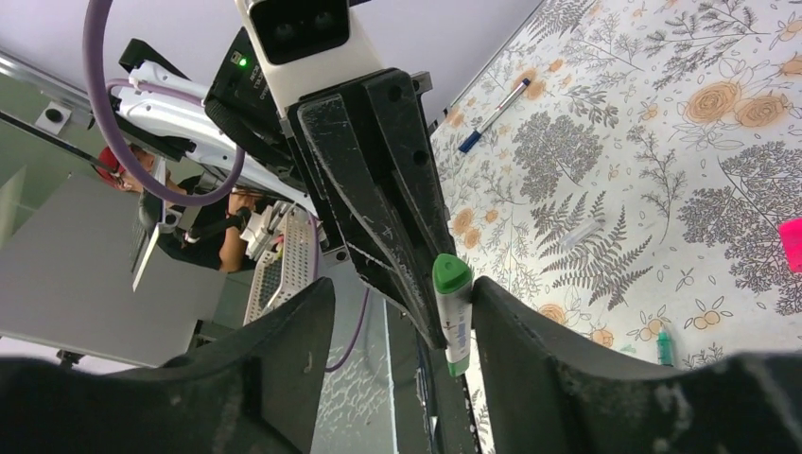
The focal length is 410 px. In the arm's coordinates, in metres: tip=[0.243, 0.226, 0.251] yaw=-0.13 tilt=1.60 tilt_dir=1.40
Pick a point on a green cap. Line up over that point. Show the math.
Green cap: at (452, 276)
Where the gripper would land: (706, 419)
Offset right in the picture ≈ 0.025 m, after correcting for the viewing angle (in raw pixels, the point is left of the landing spot)
Offset up in the picture ≈ -0.012 m, after correcting for the viewing angle (in raw pixels, the point is above the landing spot)
Picture right, in the arm's axes = (cos(yaw), sin(yaw)) = (cos(-0.13), sin(-0.13)) = (0.992, -0.130)
Picture up, in the arm's axes = (-sin(yaw), cos(yaw)) = (0.130, 0.992)
Move = offset right * picture right + offset up * picture up = 0.025 * (0.992, -0.130) + (-0.012) * (0.130, 0.992) = (0.023, -0.015) m
Target = tip + move = (0.243, 0.226) + (0.023, -0.015) = (0.266, 0.211) m
Distance to move = sqrt(0.023^2 + (-0.015)^2) = 0.027 m
Lined up already (within 0.02 m)? 0.027 >= 0.02, so no
